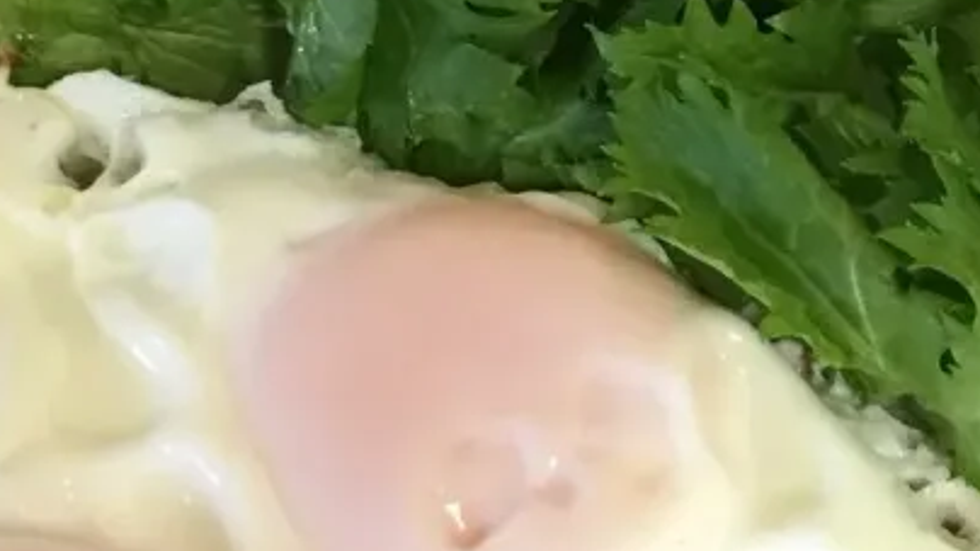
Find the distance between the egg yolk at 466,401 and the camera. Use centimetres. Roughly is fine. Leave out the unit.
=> 33
